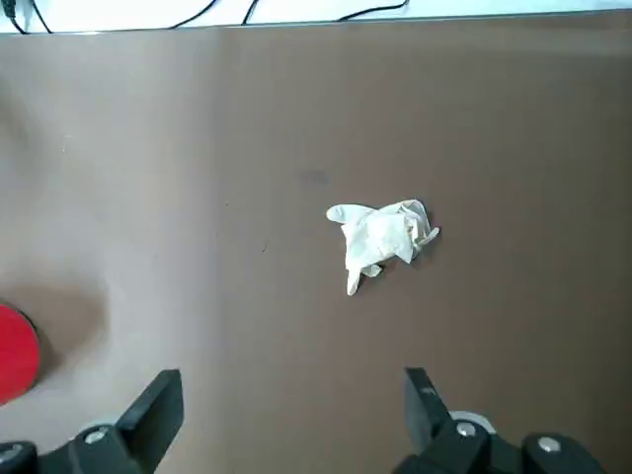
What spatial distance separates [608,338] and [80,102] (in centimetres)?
101.3

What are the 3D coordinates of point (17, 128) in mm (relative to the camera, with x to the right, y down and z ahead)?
(-526, -193, 666)

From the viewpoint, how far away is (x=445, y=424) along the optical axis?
10.5 centimetres

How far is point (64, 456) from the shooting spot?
9.1 cm

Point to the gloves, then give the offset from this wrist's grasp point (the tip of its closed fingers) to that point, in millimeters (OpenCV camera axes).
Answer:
[380, 237], offset (116, -57, 493)

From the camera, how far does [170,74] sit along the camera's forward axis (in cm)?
66.0

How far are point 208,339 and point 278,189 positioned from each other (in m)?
0.292

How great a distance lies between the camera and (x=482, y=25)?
65.1 cm

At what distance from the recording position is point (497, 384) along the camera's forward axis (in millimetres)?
669

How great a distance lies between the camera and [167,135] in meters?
0.663

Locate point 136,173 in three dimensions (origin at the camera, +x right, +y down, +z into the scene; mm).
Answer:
(-316, -115, 666)

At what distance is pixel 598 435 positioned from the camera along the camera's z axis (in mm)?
668

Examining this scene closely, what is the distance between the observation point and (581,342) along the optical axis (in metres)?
0.665

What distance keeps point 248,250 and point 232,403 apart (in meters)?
0.274

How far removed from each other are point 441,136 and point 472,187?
0.334ft
